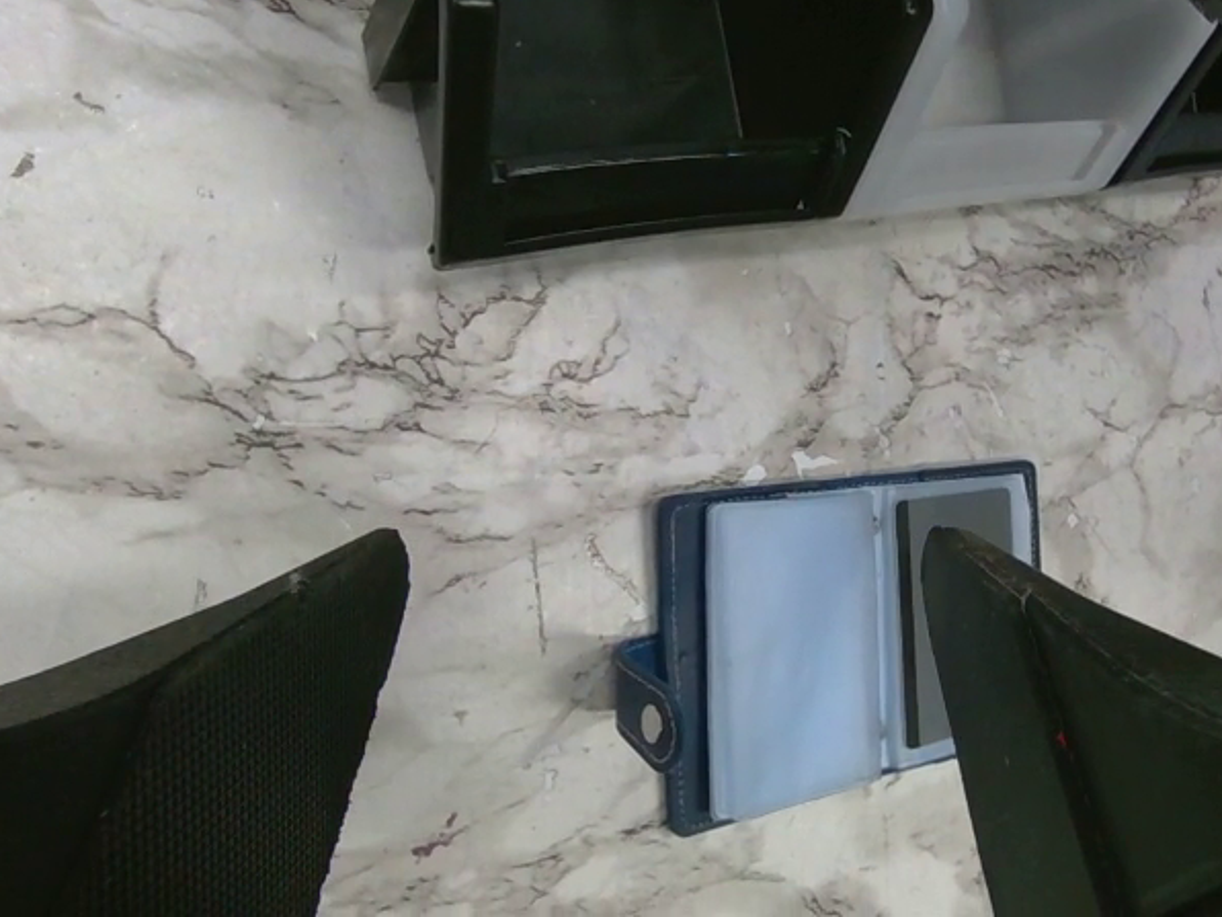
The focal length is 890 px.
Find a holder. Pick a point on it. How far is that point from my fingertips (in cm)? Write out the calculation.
Where the fingertips would meet: pixel (663, 547), depth ≈ 14.9 cm
Holder: pixel (663, 571), depth ≈ 26.3 cm
Ahead = object depth − fingertip depth = 26.3 − 14.9 = 11.4 cm
Right of the fingertips ≈ -0.6 cm
Down from the fingertips ≈ 2.1 cm
Straight-line distance = √(ahead² + right² + down²) = √(11.4² + (-0.6)² + 2.1²) = 11.6 cm
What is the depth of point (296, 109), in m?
0.220
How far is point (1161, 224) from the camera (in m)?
0.386
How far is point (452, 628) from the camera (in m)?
0.238
